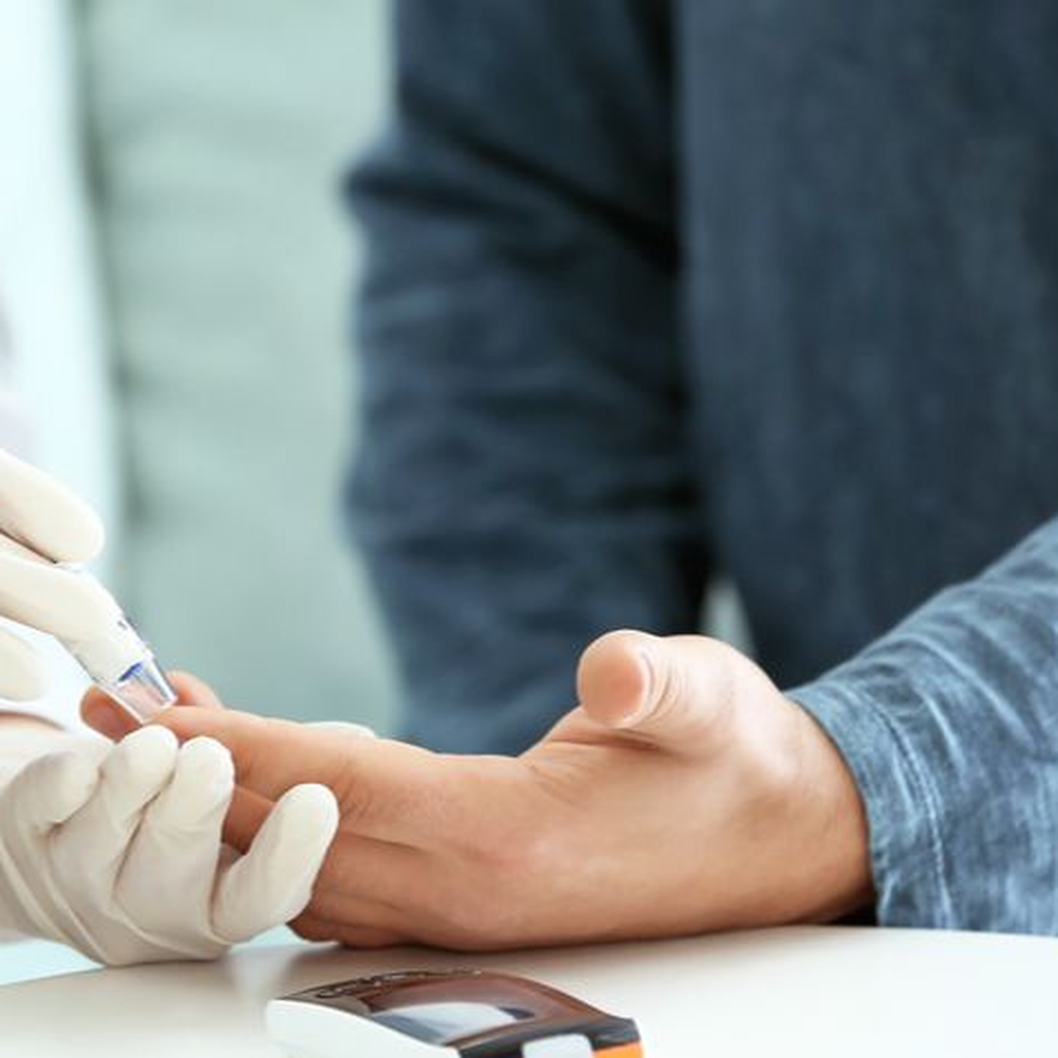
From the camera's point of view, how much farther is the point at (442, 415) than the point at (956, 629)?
About 462 millimeters
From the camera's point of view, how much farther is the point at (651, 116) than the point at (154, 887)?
About 539 millimeters
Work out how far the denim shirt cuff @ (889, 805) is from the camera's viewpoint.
About 929 millimeters
